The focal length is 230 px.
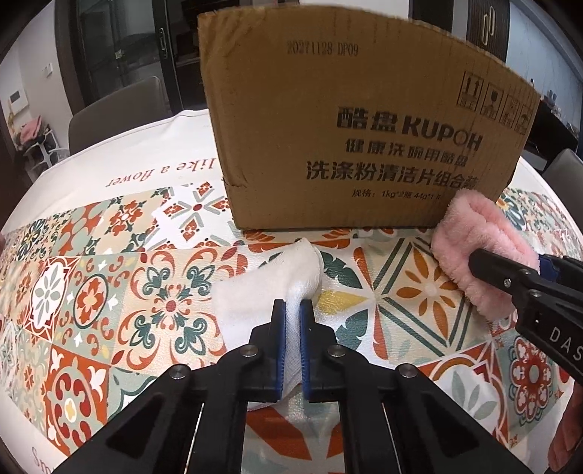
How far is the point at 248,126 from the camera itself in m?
0.11

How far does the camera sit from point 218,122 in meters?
0.10

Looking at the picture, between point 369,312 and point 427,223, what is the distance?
0.09 m

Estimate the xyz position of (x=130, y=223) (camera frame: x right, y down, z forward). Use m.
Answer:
(-0.161, -0.015, 0.190)

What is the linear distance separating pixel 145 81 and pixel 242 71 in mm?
550

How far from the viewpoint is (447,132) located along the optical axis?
10.3cm

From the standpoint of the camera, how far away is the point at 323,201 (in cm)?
14.9

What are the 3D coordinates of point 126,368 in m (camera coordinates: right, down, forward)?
(-0.107, 0.083, 0.102)

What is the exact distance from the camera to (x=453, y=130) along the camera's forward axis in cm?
10.2

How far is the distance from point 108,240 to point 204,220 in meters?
0.11

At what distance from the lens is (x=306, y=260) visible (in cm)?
14.4

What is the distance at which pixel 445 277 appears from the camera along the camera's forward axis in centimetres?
14.3

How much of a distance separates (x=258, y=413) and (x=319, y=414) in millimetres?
32

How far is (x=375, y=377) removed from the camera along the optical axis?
0.205 feet

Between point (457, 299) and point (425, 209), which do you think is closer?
point (457, 299)

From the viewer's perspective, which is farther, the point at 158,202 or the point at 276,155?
the point at 158,202

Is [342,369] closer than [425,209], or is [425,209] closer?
[342,369]
